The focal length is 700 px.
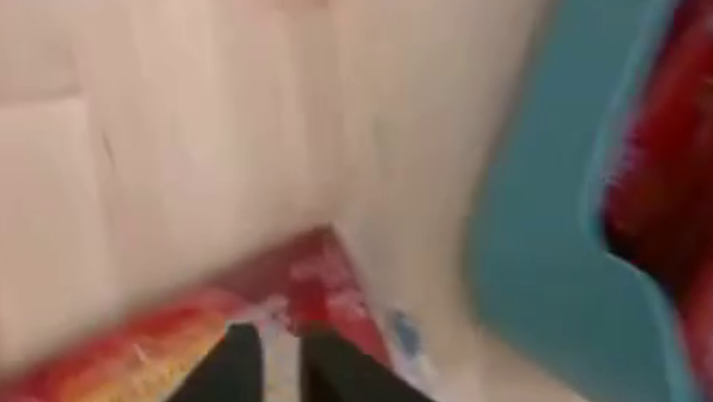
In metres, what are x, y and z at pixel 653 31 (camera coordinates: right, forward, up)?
(0.082, 0.220, 0.048)

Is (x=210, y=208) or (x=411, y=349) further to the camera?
(x=411, y=349)

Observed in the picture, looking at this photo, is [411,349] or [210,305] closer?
[210,305]

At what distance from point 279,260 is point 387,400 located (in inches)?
6.88

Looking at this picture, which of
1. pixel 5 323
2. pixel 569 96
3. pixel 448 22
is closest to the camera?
pixel 5 323

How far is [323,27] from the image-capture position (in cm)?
25.6

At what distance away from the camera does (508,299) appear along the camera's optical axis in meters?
0.26

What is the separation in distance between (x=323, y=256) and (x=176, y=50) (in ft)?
0.29

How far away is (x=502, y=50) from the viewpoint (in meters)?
0.28

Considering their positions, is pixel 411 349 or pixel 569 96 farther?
pixel 411 349

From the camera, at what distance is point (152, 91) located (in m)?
0.23

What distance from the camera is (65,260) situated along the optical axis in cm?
22.2

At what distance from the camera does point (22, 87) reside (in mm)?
214

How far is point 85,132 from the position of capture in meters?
0.22

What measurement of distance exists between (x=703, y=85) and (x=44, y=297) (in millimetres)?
241

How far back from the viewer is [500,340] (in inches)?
11.47

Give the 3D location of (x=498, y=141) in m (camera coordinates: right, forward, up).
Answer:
(0.052, 0.285, 0.022)

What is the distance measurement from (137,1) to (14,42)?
0.142 ft

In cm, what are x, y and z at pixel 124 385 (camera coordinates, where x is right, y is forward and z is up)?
(-7.8, 22.3, -6.2)

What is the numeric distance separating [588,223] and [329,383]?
142mm

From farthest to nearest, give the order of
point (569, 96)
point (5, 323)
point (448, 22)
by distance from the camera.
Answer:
point (448, 22), point (569, 96), point (5, 323)

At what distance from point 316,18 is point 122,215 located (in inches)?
3.89

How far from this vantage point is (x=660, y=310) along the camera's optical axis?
7.30 inches
